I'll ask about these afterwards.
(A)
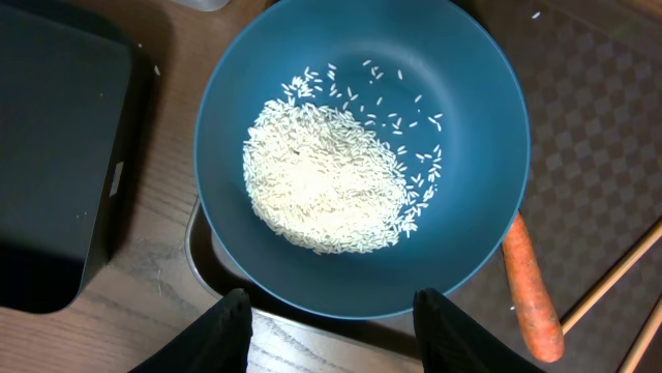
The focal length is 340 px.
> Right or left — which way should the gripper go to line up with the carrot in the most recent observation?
right
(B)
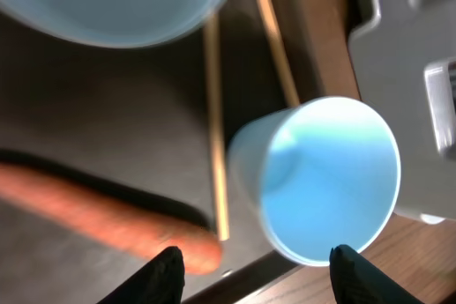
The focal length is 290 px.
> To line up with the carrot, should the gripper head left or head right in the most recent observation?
left
